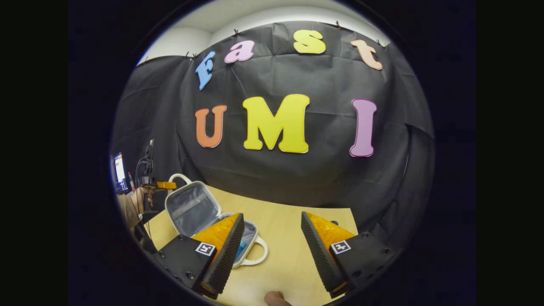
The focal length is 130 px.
Camera-to-point column 314, row 106 range?
528 millimetres
Give the depth of point column 224, row 168 relative to the camera.
786 millimetres
Estimate depth: point column 369, row 170.
550 millimetres
How far off is point column 310, row 234 from the light wooden table @ column 288, row 242?
463 millimetres
The light wooden table @ column 288, row 242 or point column 285, row 171: which one is nearer the camera?
The light wooden table @ column 288, row 242
Looking at this photo, would you say point column 368, row 139 is nearer to the camera than point column 310, row 234?
No
camera to point column 309, row 90 distance pls
500 millimetres
